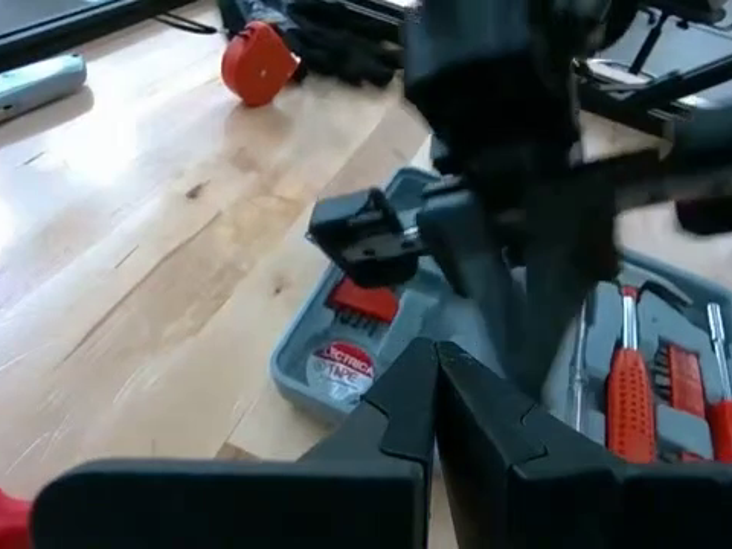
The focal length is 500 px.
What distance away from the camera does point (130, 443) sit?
23.1 cm

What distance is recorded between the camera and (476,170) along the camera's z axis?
0.196 m

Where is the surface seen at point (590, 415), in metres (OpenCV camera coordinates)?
(0.117, 0.074, 0.252)

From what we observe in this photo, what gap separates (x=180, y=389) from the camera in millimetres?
254

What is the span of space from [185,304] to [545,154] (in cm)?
21.3

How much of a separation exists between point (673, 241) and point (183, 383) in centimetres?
38.6

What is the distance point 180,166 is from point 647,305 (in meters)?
0.348

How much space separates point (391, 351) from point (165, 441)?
0.119 m

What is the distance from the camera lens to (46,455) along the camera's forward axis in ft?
0.722

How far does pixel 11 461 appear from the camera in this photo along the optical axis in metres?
0.216

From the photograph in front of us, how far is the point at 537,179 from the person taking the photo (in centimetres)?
18.7

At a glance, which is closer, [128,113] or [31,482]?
[31,482]

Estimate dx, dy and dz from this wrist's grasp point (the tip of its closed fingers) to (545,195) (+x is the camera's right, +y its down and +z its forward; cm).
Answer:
(5.4, -5.0, 7.6)

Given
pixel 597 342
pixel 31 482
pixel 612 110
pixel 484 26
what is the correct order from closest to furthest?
pixel 484 26 < pixel 31 482 < pixel 597 342 < pixel 612 110

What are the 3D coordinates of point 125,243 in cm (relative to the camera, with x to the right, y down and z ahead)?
(-15.2, -2.0, 31.8)

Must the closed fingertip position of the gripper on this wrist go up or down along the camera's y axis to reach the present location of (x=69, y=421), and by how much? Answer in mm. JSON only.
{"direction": "down", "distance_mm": 49}

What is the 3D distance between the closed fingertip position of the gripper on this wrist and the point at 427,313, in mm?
180

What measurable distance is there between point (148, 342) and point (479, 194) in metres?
0.191

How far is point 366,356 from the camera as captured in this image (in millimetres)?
263

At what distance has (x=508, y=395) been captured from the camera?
0.251 ft

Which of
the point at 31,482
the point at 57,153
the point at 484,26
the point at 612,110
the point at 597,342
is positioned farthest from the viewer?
the point at 612,110

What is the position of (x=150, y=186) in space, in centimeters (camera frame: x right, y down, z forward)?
(-15.5, -6.3, 36.1)

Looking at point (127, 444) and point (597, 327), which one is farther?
point (597, 327)

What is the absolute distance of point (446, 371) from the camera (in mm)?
88

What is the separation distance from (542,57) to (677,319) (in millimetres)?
232

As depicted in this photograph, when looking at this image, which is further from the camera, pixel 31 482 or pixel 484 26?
pixel 31 482

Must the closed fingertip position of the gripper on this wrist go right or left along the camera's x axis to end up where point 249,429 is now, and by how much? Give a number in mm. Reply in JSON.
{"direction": "left", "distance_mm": 72}
